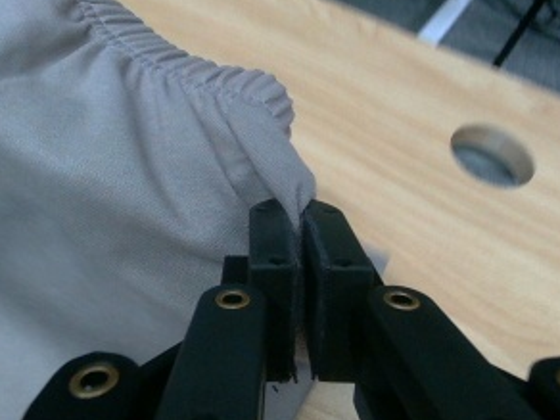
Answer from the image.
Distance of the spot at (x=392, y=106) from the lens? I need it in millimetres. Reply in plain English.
The spot at (x=392, y=106) sits 270 millimetres from the camera.
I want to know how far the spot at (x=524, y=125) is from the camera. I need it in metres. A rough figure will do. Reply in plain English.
The depth of the spot at (x=524, y=125) is 0.28 metres.
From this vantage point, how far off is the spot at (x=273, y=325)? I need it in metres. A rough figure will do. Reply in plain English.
The estimated depth of the spot at (x=273, y=325) from the camera is 0.08 metres.
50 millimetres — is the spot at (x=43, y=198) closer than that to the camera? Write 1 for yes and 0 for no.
0
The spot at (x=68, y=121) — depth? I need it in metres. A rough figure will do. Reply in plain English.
The z-distance from the camera to the spot at (x=68, y=121) is 0.10 metres.
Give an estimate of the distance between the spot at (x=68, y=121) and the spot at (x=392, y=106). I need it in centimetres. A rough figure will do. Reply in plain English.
Going straight from the spot at (x=68, y=121) to the spot at (x=392, y=106) covers 21 centimetres.
